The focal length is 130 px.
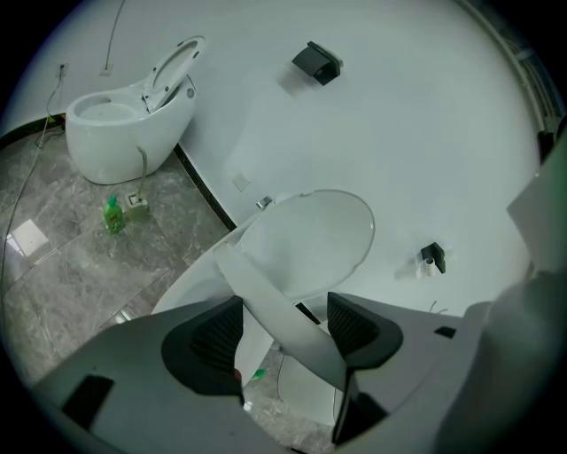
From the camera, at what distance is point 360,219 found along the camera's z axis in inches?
13.93

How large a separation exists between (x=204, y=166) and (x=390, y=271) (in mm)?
1381

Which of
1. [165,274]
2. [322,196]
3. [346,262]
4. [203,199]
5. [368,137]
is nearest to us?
[322,196]

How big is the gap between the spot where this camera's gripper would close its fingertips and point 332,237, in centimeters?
30.6

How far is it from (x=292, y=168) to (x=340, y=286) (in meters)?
0.787

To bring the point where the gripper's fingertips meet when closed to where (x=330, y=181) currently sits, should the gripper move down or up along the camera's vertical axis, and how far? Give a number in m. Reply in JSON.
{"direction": "up", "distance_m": 0.274}

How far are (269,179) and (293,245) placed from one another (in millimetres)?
434

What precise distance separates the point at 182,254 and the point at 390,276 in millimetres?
1215

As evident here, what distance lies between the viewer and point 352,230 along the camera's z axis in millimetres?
367

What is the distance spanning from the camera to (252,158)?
0.671 meters

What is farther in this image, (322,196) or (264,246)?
(264,246)

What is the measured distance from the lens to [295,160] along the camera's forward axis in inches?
23.88

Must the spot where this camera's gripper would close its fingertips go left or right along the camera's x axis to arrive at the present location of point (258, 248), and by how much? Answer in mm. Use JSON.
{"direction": "left", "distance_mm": 95}

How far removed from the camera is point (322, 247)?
1.308ft

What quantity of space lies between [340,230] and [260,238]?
0.795 feet

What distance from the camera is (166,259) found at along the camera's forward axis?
548 millimetres

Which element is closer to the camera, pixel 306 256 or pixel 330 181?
pixel 306 256

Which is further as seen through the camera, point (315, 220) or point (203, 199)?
point (203, 199)

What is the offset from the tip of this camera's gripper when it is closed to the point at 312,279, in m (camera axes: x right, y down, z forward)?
(0.087, 0.125, 0.329)

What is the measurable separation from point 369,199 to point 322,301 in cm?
78.8

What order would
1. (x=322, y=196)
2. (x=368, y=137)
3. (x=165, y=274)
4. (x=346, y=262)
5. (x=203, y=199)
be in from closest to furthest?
(x=322, y=196)
(x=346, y=262)
(x=368, y=137)
(x=165, y=274)
(x=203, y=199)

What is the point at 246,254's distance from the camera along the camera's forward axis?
0.439 metres

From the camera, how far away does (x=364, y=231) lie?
0.362m

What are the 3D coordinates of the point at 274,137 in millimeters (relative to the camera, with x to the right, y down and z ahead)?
(-53, -451, 593)

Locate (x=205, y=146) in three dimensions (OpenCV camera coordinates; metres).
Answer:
(-0.532, -0.544, 0.734)

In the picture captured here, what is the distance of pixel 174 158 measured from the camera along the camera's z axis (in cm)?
81.2

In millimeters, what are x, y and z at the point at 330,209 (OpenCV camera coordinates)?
(129, -51, 360)
